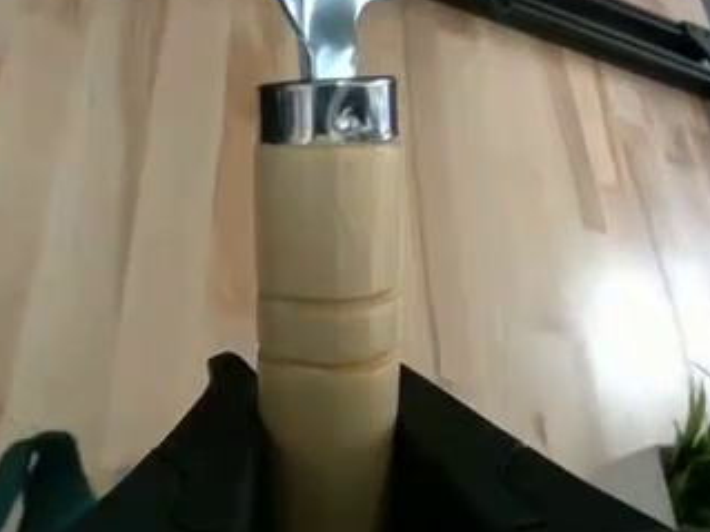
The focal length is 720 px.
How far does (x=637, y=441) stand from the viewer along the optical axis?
1.585 ft

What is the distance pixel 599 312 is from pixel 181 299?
11.79 inches

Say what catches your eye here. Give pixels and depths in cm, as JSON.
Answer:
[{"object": "wooden handle", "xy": [330, 212], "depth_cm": 7.9}]

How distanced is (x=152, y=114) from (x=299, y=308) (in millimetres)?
383

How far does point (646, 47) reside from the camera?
709mm

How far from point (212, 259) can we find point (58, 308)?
0.298ft

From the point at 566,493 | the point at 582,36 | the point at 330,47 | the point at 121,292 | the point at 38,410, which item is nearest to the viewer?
the point at 566,493

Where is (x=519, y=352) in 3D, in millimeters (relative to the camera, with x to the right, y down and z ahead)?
(102, 55, 475)

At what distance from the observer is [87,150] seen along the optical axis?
397 millimetres

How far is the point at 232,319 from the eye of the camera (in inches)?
15.32

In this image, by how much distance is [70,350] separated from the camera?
33.8 centimetres

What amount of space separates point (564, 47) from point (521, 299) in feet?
0.96

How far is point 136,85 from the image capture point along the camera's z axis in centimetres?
43.6

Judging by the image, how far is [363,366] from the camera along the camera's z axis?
81mm

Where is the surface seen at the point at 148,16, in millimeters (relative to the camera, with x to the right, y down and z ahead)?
(-138, -166, 468)

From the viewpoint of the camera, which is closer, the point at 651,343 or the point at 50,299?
the point at 50,299

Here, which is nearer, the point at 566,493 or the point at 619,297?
the point at 566,493

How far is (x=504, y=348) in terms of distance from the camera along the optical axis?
47.1cm
